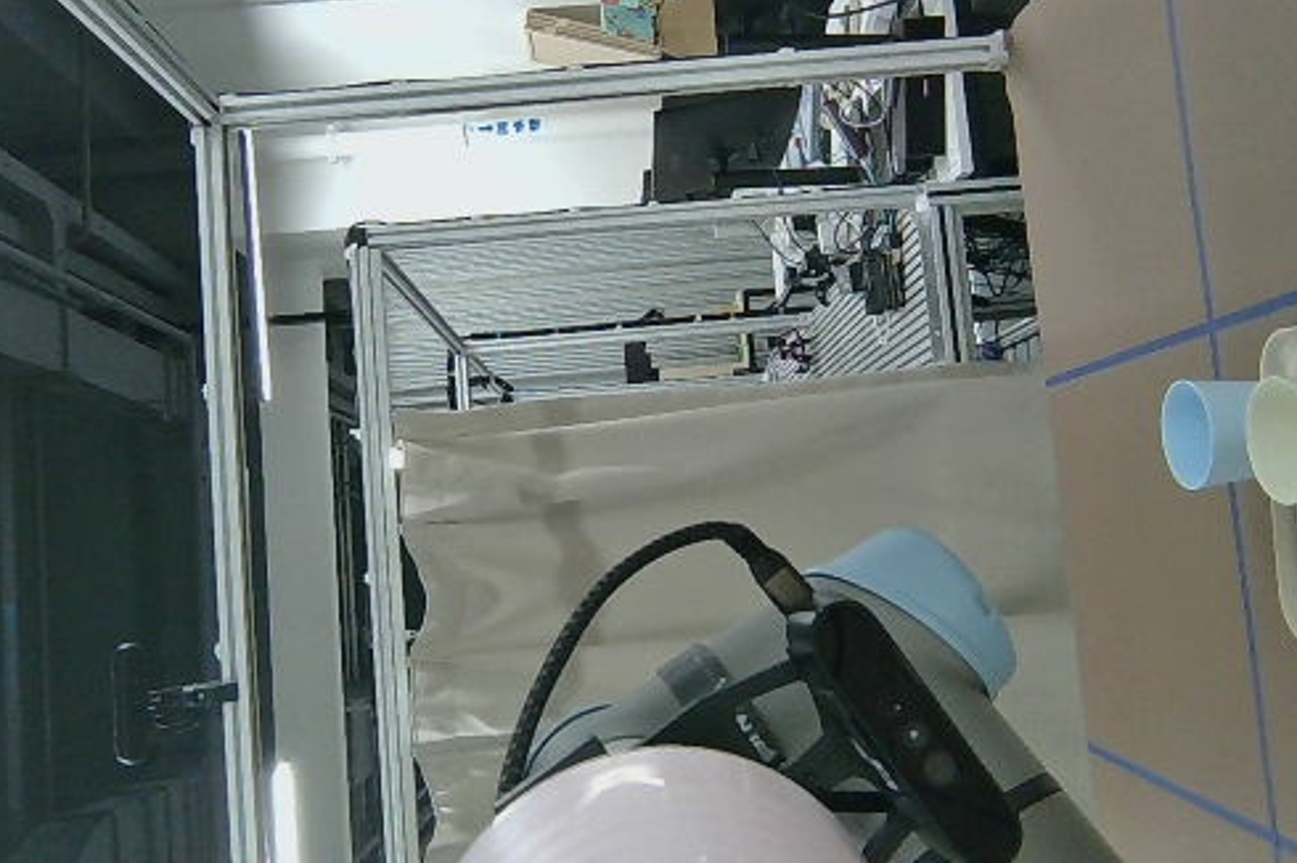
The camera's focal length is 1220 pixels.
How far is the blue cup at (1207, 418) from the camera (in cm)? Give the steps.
Physical size ≈ 6.8 cm
Edges: (1207, 382), (1207, 485)
Size in pixels = 485 - 382 = 103 px
Distance from the camera = focal length · physical size / size in pixels = 1220 · 6.8 / 103 = 80.5 cm
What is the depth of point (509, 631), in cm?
193.1
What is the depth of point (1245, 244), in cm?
90.8
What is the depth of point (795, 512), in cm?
192.8
